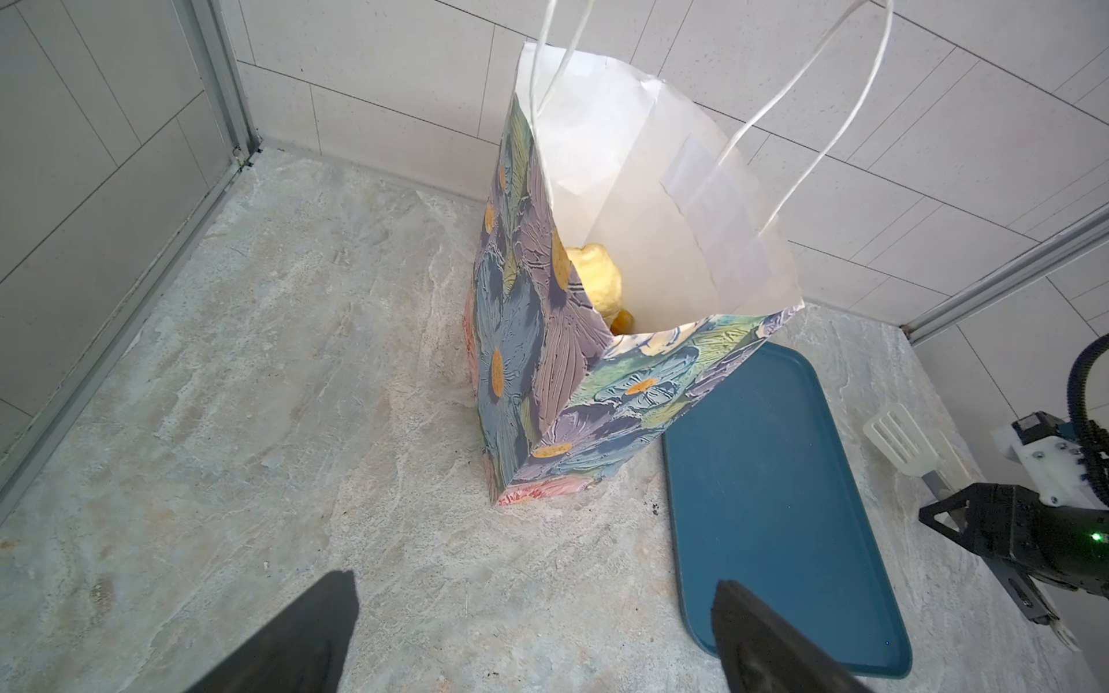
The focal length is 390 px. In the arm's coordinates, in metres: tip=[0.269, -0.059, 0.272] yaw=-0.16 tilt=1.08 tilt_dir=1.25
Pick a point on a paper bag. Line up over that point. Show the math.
Paper bag: pixel (540, 390)
Spot straight below the gripper: (434, 633)
Error right in the image ≈ 0.027 m
Error up in the image ≈ 0.102 m
Image right, in the arm's axes = (cos(yaw), sin(yaw)) = (cos(-0.16), sin(-0.16)) = (0.987, -0.159)
Image up, in the arm's axes = (-sin(yaw), cos(yaw)) = (0.159, 0.987)
Move = error right × image right + error up × image up = 0.027 × (0.987, -0.159) + 0.102 × (0.159, 0.987) = (0.043, 0.096) m
New position = tip + move = (0.269, -0.059) + (0.043, 0.096) = (0.312, 0.037) m
Distance to move = √(0.043² + 0.096²) = 0.105 m
Already lined up (within 0.02 m)? 0.105 ≥ 0.02, so no
